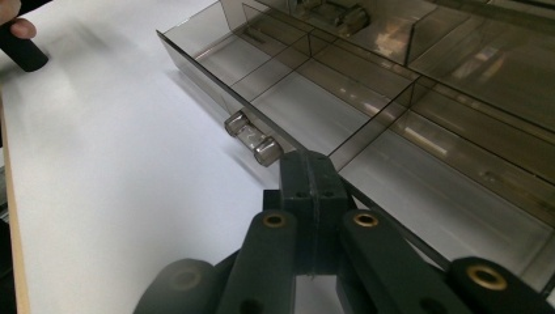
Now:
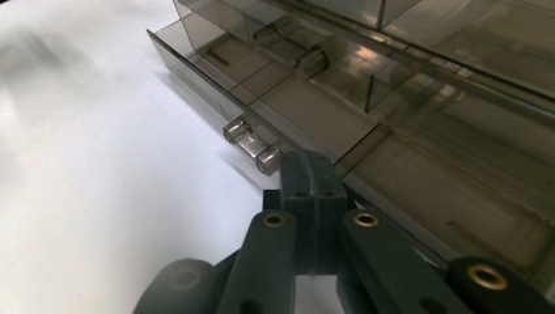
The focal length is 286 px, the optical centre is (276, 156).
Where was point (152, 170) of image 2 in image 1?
[197, 136]
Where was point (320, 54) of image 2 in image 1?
[361, 11]
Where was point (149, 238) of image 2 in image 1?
[197, 193]
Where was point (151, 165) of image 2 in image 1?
[195, 132]
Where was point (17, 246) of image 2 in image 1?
[82, 201]
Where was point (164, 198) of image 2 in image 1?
[209, 159]
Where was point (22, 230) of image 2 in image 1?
[85, 188]
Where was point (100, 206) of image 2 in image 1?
[151, 167]
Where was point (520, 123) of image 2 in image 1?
out of view
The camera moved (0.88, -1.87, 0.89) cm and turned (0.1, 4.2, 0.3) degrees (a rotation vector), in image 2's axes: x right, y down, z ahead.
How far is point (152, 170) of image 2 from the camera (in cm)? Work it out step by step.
Match in image 1: (197, 136)
Lens distortion: small
Without the rotation = (197, 136) rotated by (-0.1, -4.2, -0.3) degrees = (174, 137)
Disparity in y = 137 - 170 = -33 px
Pixels from centre = 137 - 156 = -19 px
Depth = (focal length · move down - pixels from centre · move ahead) / disparity = (286 · (-1.87) - (-19) · 0.89) / (-33) = (-534.82 - (-16.91)) / (-33) = -517.91 / (-33) = 15.7 cm
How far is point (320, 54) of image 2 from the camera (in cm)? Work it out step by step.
Match in image 1: (361, 11)
Lens distortion: small
Without the rotation = (361, 11) rotated by (-0.1, -4.2, -0.3) degrees = (338, 14)
Disparity in y = 14 - 54 = -40 px
Pixels from centre = 14 - 156 = -142 px
Depth = (focal length · move down - pixels from centre · move ahead) / disparity = (286 · (-1.87) - (-142) · 0.89) / (-40) = (-534.82 - (-126.38)) / (-40) = -408.44 / (-40) = 10.2 cm
